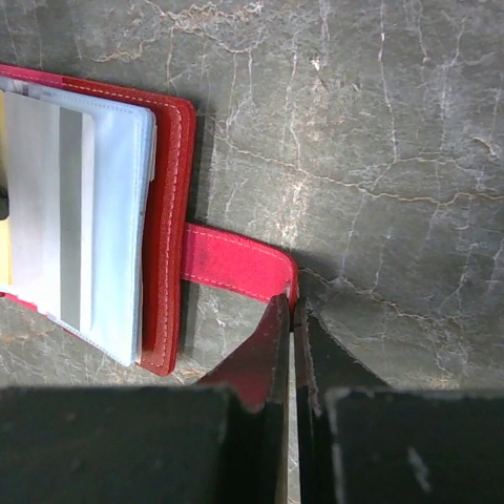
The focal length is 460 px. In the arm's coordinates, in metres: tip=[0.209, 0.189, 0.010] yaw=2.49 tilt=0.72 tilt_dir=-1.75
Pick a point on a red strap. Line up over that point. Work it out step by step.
Red strap: at (230, 263)
Where the gripper would land: (300, 298)
Error right in the image ≈ -0.026 m
Error up in the image ≈ 0.011 m
Image right, in the arm's axes = (cos(yaw), sin(yaw)) = (cos(2.49), sin(2.49)) = (-0.795, 0.606)
Image up, in the arm's axes = (-sin(yaw), cos(yaw)) = (-0.606, -0.795)
Move = error right × image right + error up × image up = -0.026 × (-0.795, 0.606) + 0.011 × (-0.606, -0.795) = (0.014, -0.025) m
Goal = tip + move = (0.209, 0.189) + (0.014, -0.025) = (0.223, 0.164) m
Length of the move = √(0.014² + (-0.025)²) = 0.029 m
Already lined up (within 0.02 m)? 0.029 ≥ 0.02, so no
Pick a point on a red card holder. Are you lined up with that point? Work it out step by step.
Red card holder: at (196, 252)
Where the gripper would land: (300, 298)
Error right in the image ≈ -0.039 m
Error up in the image ≈ 0.013 m
Image right, in the arm's axes = (cos(yaw), sin(yaw)) = (cos(2.49), sin(2.49)) = (-0.795, 0.606)
Image up, in the arm's axes = (-sin(yaw), cos(yaw)) = (-0.606, -0.795)
Move = error right × image right + error up × image up = -0.039 × (-0.795, 0.606) + 0.013 × (-0.606, -0.795) = (0.023, -0.034) m
Goal = tip + move = (0.209, 0.189) + (0.023, -0.034) = (0.232, 0.155) m
Length of the move = √(0.023² + (-0.034)²) = 0.041 m
Lined up (within 0.02 m)? 0.041 ≥ 0.02, so no
